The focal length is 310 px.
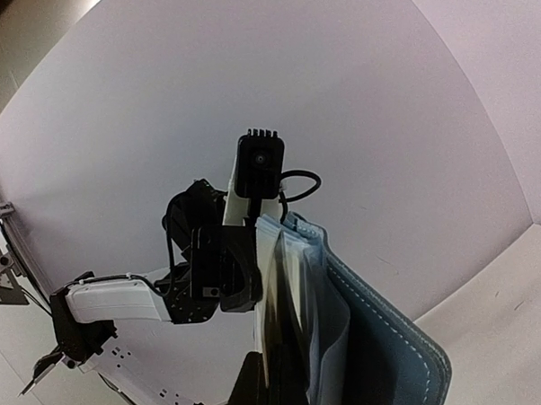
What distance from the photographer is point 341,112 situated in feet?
1.781

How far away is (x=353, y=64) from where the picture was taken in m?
0.530

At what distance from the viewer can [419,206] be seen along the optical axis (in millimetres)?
554

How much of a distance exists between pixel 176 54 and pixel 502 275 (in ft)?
2.546

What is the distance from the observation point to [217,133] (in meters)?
0.558

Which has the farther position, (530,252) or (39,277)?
(39,277)

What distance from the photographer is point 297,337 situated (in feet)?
0.275

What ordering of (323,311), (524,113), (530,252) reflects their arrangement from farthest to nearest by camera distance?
1. (530,252)
2. (524,113)
3. (323,311)

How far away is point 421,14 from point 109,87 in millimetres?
668

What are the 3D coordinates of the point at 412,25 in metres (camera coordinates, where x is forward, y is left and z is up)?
(0.513, -0.289, 0.359)

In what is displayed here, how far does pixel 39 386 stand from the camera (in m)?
1.094

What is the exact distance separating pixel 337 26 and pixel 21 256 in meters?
0.888

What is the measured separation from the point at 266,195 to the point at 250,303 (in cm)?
10.1

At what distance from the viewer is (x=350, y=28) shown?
1.707 ft

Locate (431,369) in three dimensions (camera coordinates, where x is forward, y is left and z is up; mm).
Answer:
(79, -51, -52)

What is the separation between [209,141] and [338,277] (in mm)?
502

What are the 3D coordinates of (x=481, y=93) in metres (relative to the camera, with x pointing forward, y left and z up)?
(0.508, -0.433, 0.224)

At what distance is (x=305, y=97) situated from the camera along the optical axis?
542mm

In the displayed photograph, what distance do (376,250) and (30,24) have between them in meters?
1.876

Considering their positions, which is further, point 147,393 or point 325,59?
point 325,59

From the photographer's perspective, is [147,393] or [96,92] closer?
[147,393]

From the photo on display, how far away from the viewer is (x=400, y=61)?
524 millimetres

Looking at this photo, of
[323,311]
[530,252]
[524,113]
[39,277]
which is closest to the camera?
[323,311]
